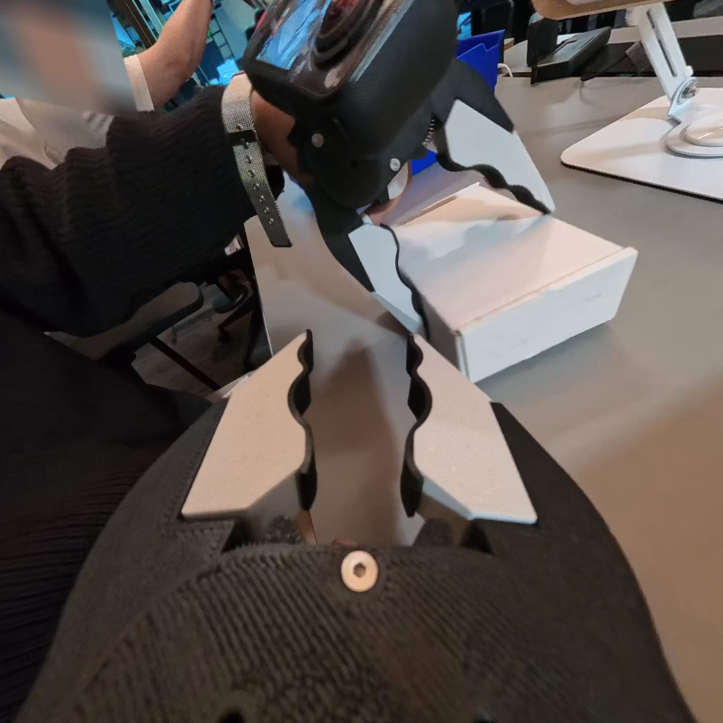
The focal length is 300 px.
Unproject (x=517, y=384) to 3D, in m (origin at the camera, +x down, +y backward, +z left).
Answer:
(0.015, -0.201, -0.103)

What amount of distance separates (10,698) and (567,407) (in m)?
0.317

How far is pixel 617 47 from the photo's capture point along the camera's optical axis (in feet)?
1.605

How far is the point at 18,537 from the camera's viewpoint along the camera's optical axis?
0.164 m

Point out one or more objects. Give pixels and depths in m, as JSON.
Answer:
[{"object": "office chair", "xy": [176, 313], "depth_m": 0.386}, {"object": "blue bin", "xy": [477, 51], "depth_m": 0.380}, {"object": "grey table", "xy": [586, 450], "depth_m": 0.164}]

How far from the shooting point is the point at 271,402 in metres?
0.091

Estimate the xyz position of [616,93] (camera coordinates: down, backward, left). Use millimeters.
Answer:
(-351, -398, -335)

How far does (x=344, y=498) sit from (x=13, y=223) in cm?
32.0

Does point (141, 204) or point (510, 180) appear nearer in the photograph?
point (510, 180)

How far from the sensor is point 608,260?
168 mm

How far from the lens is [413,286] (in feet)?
0.701

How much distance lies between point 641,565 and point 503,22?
89.3cm

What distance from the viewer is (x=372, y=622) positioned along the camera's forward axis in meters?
0.044

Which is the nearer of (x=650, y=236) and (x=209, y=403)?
(x=650, y=236)

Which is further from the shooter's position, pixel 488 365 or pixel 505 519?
pixel 488 365

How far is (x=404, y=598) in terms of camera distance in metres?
0.047

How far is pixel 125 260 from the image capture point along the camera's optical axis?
24.5 centimetres

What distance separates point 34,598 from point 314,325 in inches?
9.99
